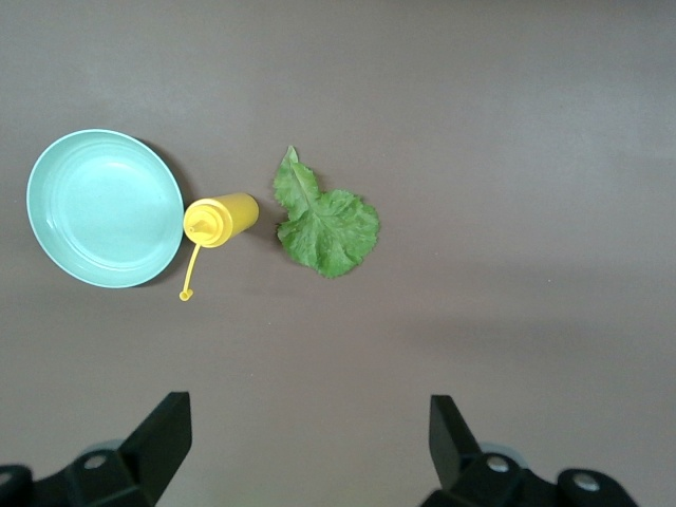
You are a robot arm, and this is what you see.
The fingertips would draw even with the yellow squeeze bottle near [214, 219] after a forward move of 22.9 centimeters.
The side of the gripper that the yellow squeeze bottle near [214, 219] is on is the left.
